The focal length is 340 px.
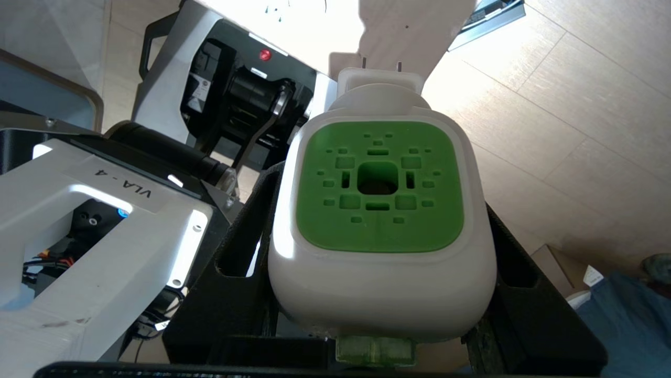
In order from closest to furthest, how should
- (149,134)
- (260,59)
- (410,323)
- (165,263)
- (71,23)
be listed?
1. (410,323)
2. (165,263)
3. (149,134)
4. (260,59)
5. (71,23)

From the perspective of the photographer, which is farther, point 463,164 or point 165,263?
point 165,263

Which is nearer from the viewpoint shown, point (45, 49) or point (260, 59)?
point (260, 59)

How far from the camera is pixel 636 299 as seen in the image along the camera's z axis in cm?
91.6

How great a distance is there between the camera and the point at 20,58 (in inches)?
43.09

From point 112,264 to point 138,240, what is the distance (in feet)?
0.12

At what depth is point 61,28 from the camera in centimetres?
103.9

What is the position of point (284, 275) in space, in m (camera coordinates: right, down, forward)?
(-0.012, 0.019, 0.074)

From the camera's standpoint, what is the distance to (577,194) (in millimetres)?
1186

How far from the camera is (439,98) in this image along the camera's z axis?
1.05m

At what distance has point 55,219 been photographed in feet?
1.07

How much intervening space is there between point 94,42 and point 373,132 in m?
1.31

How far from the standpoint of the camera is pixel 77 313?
23.9cm

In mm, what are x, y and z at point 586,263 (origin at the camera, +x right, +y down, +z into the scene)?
(1009, 294, 1357)

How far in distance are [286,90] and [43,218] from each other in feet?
2.16

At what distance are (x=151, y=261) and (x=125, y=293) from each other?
38mm

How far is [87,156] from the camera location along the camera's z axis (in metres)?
0.37

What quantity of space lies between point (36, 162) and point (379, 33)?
0.35 meters

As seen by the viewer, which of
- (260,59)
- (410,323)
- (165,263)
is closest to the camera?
(410,323)

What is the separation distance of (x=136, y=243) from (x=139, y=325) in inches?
8.69

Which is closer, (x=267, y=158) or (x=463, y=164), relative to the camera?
(x=463, y=164)

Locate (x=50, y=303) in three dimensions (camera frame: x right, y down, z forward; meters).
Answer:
(-0.202, 0.079, 0.236)

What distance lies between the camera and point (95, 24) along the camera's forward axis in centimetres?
102.2
